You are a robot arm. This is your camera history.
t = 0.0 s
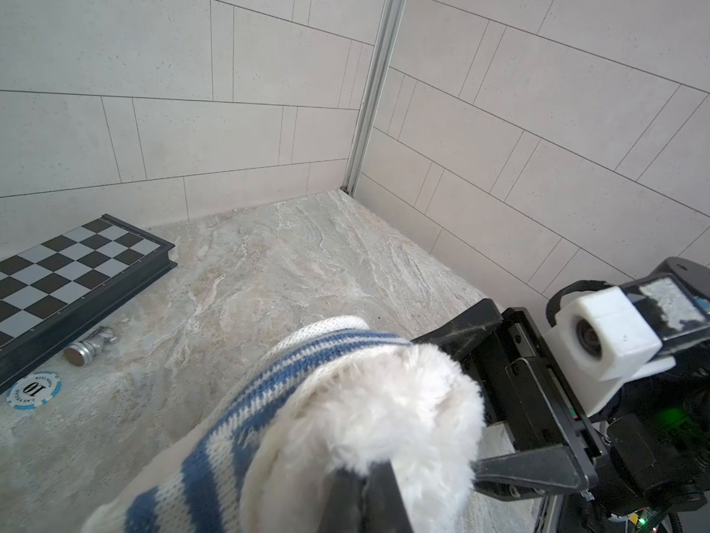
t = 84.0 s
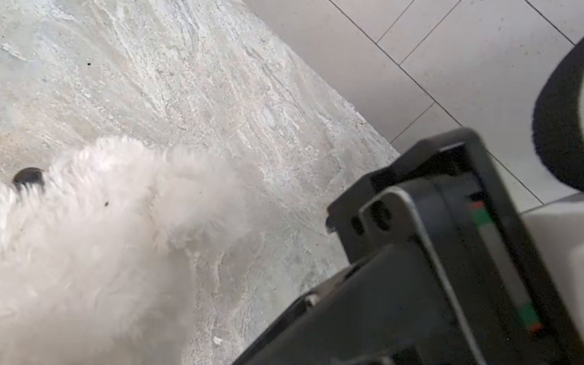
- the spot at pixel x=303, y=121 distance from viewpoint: 564 mm
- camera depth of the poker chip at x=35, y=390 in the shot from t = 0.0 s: 323 mm
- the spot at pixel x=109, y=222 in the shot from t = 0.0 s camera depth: 488 mm
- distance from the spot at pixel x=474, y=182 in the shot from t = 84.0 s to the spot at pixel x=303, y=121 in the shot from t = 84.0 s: 430 mm
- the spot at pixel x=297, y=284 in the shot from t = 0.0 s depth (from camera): 550 mm
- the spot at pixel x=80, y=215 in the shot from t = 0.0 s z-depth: 496 mm
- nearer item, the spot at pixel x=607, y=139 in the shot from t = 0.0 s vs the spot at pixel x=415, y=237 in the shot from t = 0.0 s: the spot at pixel x=607, y=139 in the shot from t = 0.0 s
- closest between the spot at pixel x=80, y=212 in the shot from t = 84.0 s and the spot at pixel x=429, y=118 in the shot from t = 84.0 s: the spot at pixel x=80, y=212 in the shot from t = 84.0 s
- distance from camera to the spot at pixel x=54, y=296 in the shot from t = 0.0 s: 373 mm
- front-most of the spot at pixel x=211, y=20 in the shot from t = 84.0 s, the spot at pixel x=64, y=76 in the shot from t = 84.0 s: the spot at pixel x=64, y=76 in the shot from t = 84.0 s
